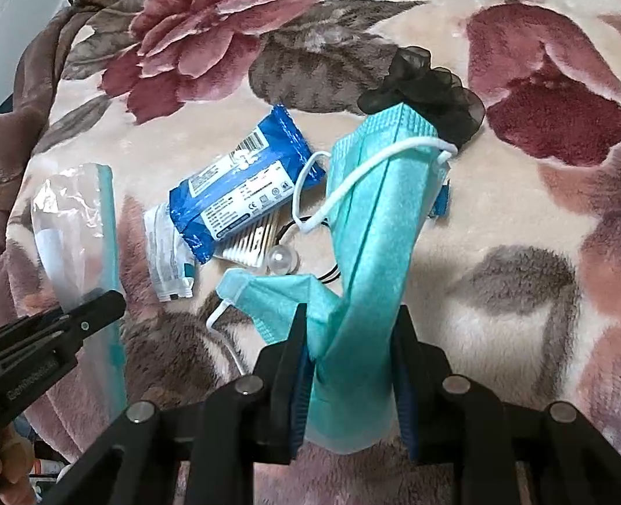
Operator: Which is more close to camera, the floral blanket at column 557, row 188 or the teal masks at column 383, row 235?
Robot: The teal masks.
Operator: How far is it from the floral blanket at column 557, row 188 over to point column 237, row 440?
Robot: Approx. 25.2 centimeters.
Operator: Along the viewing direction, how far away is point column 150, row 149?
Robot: Approx. 40.9 centimeters.
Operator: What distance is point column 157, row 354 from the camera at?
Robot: Approx. 29.2 centimeters.
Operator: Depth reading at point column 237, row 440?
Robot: Approx. 6.4 centimeters.
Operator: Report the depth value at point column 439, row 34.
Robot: Approx. 31.3 centimeters.
